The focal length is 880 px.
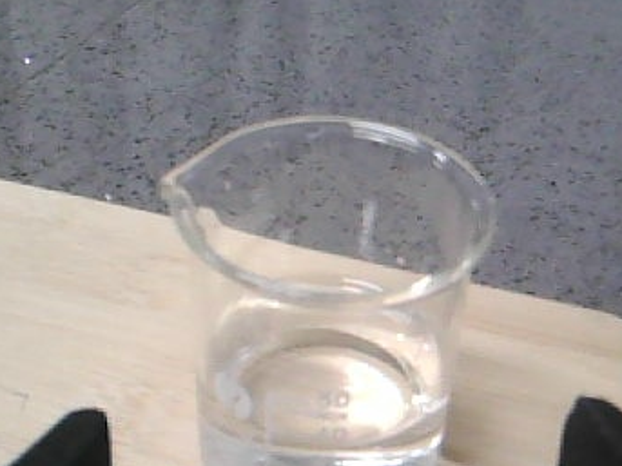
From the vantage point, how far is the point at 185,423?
17.4cm

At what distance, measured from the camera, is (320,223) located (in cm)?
12.7

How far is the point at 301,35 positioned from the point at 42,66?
0.107 m

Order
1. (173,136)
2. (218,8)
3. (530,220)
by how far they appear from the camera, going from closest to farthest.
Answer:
(530,220)
(173,136)
(218,8)

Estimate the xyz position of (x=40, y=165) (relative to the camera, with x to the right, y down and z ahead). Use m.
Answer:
(-0.085, -0.021, 0.284)

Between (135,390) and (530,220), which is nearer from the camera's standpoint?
(135,390)

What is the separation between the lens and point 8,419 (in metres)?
0.174

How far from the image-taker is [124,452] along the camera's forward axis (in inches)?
6.60

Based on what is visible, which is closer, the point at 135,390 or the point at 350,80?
the point at 135,390

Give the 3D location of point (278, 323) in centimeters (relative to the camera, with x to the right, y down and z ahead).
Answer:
(-0.5, 1.4, 13.7)

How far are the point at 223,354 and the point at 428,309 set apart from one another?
40 mm

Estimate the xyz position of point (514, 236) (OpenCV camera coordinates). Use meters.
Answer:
(0.061, 0.001, 0.262)

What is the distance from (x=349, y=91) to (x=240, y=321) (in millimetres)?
209

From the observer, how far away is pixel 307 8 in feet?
1.329

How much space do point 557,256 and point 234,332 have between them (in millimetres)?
139

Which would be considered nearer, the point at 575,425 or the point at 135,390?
the point at 575,425

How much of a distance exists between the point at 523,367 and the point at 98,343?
0.091 m

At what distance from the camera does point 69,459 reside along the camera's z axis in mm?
97

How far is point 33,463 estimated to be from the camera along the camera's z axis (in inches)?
3.81

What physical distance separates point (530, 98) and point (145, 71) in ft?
0.488

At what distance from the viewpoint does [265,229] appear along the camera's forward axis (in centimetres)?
14.6

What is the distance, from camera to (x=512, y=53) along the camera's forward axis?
1.233 ft

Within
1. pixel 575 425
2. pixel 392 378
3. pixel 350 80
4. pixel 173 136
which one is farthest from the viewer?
pixel 350 80
